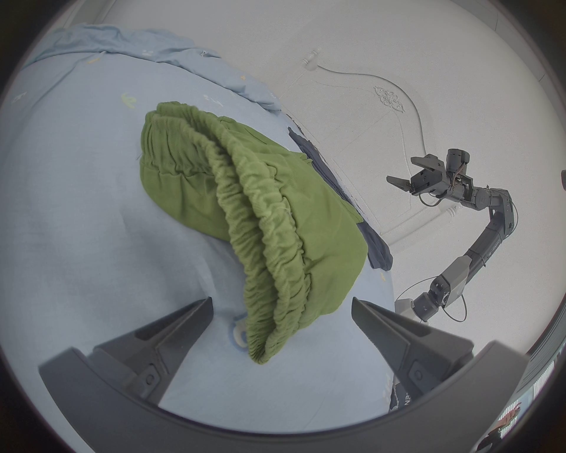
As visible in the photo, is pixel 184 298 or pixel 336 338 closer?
pixel 184 298

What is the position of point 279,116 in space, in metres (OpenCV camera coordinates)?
(-0.022, -0.608, 0.728)

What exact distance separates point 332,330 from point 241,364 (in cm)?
10.9

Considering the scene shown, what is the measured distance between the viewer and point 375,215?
78.0 centimetres

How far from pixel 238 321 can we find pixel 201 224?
0.234 feet

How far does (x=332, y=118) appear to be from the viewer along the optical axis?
80.4 centimetres

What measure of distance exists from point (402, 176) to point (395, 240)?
1.148ft

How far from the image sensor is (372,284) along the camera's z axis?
12.01 inches

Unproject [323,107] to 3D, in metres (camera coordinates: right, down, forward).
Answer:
(0.261, -0.770, 0.818)

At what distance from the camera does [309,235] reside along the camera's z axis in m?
0.08

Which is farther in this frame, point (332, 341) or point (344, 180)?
point (344, 180)

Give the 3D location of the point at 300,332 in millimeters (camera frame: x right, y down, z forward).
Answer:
(15, 90, 113)

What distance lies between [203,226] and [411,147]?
0.98 metres

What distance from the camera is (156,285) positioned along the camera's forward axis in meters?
0.07

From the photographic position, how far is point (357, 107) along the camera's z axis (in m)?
0.70

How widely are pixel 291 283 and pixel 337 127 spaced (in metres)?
1.02

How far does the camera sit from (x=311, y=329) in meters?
0.12

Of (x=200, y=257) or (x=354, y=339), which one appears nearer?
(x=200, y=257)

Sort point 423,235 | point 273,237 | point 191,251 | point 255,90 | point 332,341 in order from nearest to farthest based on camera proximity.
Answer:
point 273,237
point 191,251
point 332,341
point 255,90
point 423,235

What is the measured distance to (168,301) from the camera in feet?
0.22

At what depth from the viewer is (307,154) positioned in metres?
0.54

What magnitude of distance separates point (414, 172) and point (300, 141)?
0.62 meters

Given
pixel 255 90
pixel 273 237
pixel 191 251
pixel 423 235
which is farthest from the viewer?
pixel 423 235
